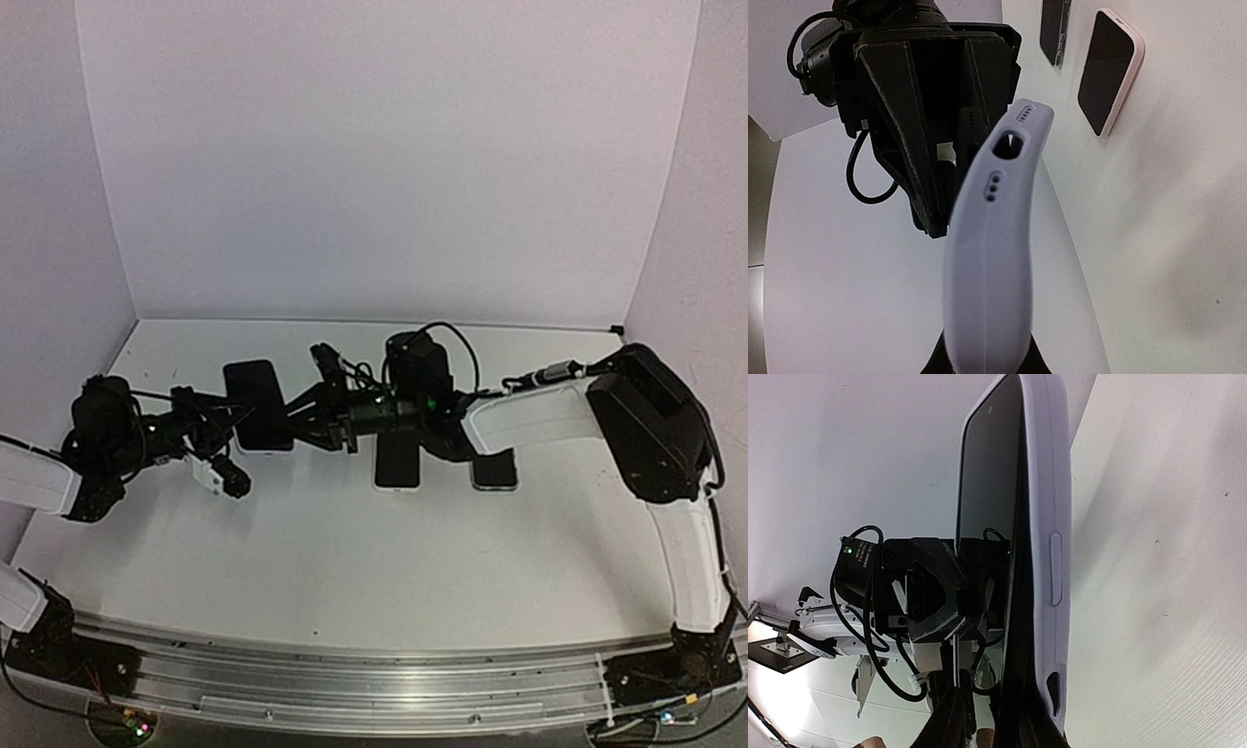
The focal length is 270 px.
Depth estimate for the spot at pixel <813, 684>, please. (Unit: metres)

1.397

closest to cam between the spot at pixel <847, 544> and the spot at pixel <950, 601>?

spot at pixel <950, 601>

Tell me if the spot at pixel <1030, 600> is nearer to the camera than 0.1 meters. Yes or no?

Yes.

